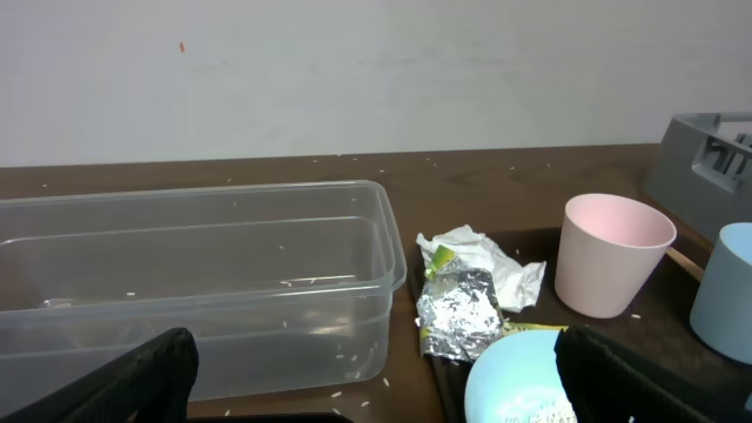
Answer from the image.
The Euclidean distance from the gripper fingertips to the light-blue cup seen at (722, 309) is 29.8 cm.
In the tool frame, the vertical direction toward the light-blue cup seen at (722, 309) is down.
